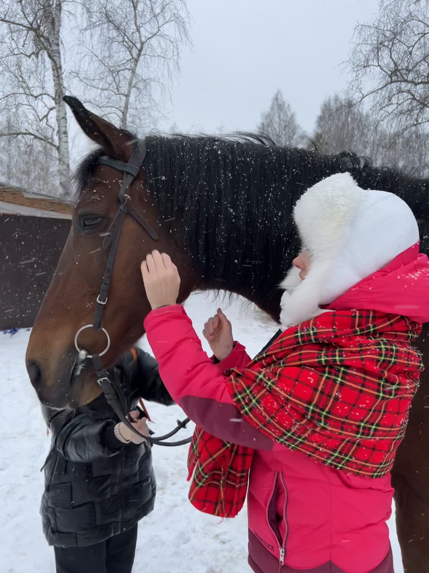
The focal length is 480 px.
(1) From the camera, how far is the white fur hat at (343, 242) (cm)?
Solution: It's roughly 89.6 centimeters from the lens.
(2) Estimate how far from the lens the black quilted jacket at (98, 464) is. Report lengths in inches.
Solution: It's roughly 56.4 inches from the lens.
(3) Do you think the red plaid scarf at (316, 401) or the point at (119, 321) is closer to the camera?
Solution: I'd say the red plaid scarf at (316, 401).
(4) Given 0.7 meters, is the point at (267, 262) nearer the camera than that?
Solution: no
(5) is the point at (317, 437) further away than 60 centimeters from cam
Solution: yes
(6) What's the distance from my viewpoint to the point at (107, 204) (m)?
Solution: Its depth is about 1.191 meters.
